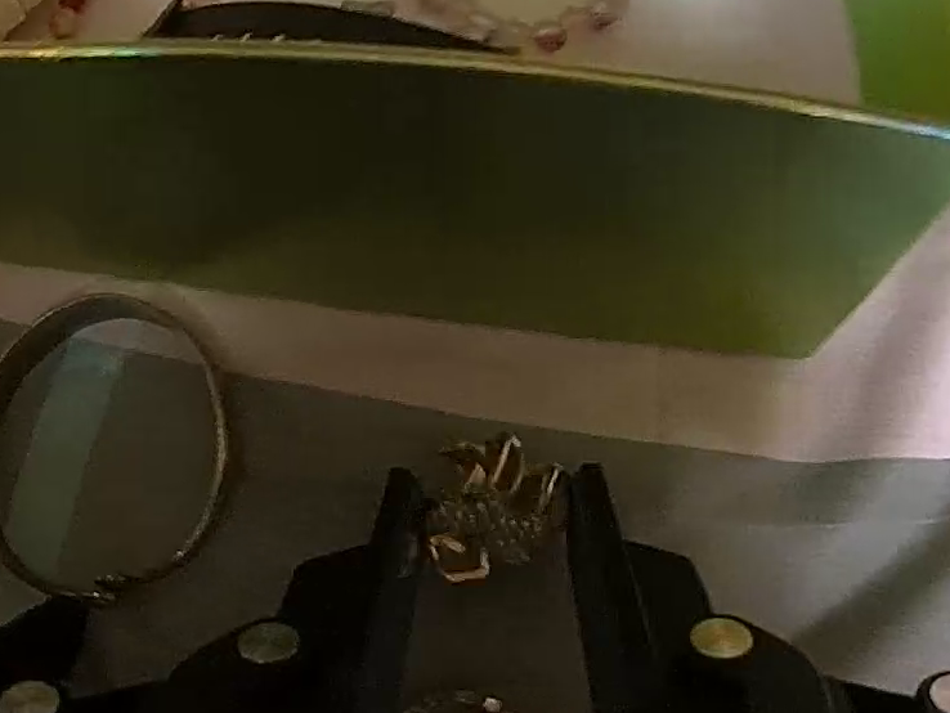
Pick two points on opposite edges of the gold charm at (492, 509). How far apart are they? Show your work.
True span: about 2.6 cm
Endpoints: (472, 580), (514, 435)
Span in the image = sqrt((514 - 472)^2 + (580 - 435)^2) = 151 px
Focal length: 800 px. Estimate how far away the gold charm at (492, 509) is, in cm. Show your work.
Distance = focal length * true span / span in the image = 800 * 2.6 / 151 = 13.8 cm
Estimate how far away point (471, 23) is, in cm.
17.7
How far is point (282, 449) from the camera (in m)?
0.14
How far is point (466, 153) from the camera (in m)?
0.10
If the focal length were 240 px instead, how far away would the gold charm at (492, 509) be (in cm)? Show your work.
Distance = focal length * true span / span in the image = 240 * 2.6 / 151 = 4.1 cm
